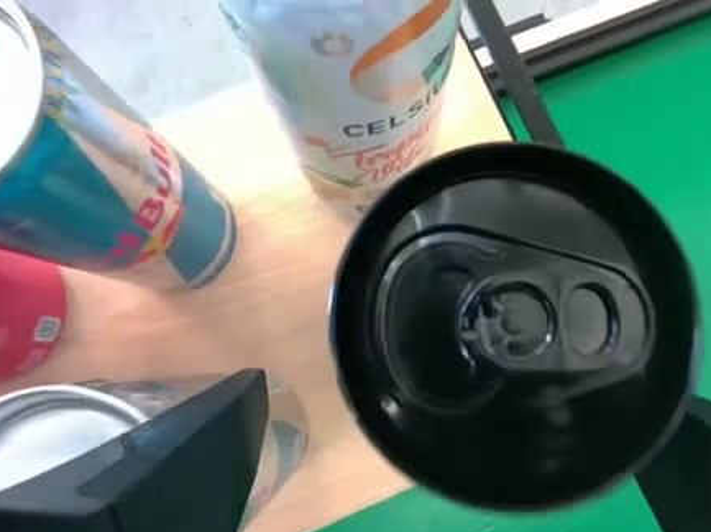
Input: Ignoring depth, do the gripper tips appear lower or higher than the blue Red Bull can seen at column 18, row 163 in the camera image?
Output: In the camera image, the gripper tips appear lower than the blue Red Bull can seen at column 18, row 163.
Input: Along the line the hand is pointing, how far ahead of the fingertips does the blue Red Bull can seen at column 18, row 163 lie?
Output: For the fingertips to be even with the blue Red Bull can seen at column 18, row 163, the arm must advance 0.012 m.
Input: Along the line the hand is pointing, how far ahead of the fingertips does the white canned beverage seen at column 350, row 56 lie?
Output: For the fingertips to be even with the white canned beverage seen at column 350, row 56, the arm must advance 0.020 m.
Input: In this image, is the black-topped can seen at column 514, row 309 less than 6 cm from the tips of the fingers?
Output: yes
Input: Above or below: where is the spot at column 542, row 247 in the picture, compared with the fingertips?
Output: In the picture, the spot at column 542, row 247 is above the fingertips.
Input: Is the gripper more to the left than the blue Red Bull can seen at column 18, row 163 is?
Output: no
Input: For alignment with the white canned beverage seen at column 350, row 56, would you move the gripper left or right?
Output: Measured against the claw, the white canned beverage seen at column 350, row 56 lies left.
